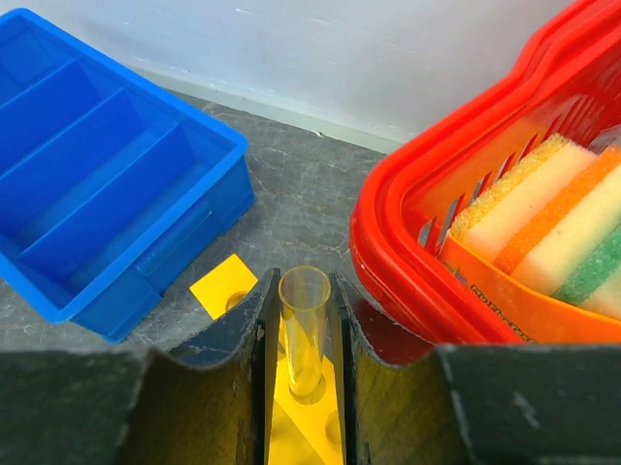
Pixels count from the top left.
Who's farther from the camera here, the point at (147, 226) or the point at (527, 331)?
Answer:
I think the point at (147, 226).
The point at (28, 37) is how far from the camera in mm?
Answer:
The point at (28, 37) sits about 429 millimetres away.
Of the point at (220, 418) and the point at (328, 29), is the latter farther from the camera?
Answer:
yes
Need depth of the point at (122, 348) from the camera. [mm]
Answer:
Depth: 322 millimetres.
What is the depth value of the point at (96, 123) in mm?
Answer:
Close to 380 millimetres.
